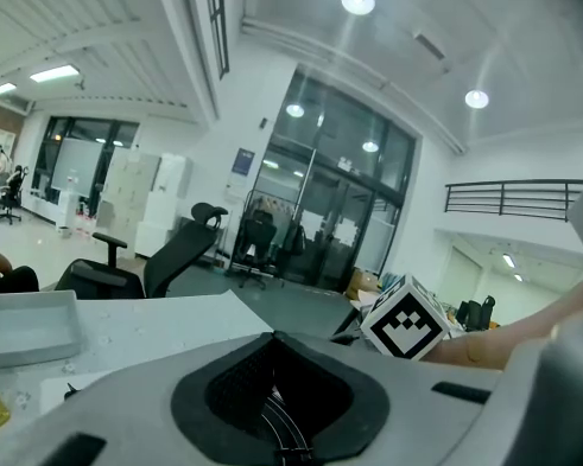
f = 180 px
what depth is the black office chair at (173, 255) at
In feet, please. Answer in a sentence.
From the lens, the black office chair at (173, 255) is about 2.9 ft away.
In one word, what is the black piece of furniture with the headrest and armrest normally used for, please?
Sitting
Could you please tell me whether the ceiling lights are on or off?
They are on.
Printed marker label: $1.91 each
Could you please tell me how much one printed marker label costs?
$1.91
How far does the spot at pixel (244, 289) lie from the point of view of this shot in feet? Answer in a sentence.
Judging by eye, the spot at pixel (244, 289) is 8.1 ft from the camera.
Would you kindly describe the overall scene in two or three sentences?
This is a tilted, wide-angle view of a bright indoor workspace with white walls, a high ceiling and large dark-framed glass doors. Black office chairs stand around the room, and a pale table with a shallow tray is at the left. In the foreground is grey and black equipment, with a cube bearing a black-and-white pattern and part of a person's arm at the right.
What depth would a depth sensor at the camera report for the spot at pixel (423, 345) in feet? Tell me briefly.
The depth of the spot at pixel (423, 345) is 0.4 ft.
i need the depth for the spot at pixel (210, 94)
In feet, please. Answer in a sentence.
Measured from the camera, the spot at pixel (210, 94) is 7.0 ft away.
